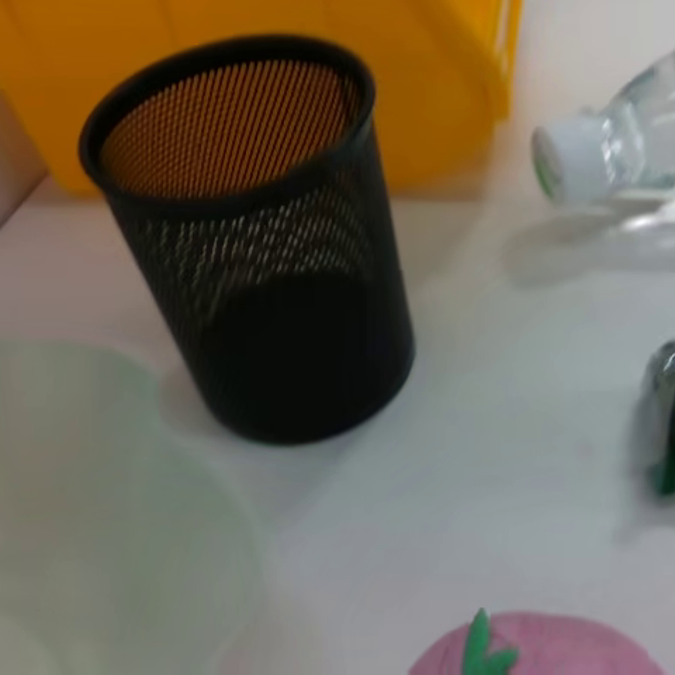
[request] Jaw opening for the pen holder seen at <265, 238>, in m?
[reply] I'd estimate 0.077 metres.
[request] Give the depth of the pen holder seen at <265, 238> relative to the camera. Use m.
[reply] It's 0.225 metres away.
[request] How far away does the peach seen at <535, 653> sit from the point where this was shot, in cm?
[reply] It's roughly 22.2 centimetres from the lens.
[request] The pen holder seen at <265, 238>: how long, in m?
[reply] About 0.128 metres, I think.
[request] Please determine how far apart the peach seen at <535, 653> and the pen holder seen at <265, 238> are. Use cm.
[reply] I'd say 12.8 centimetres.
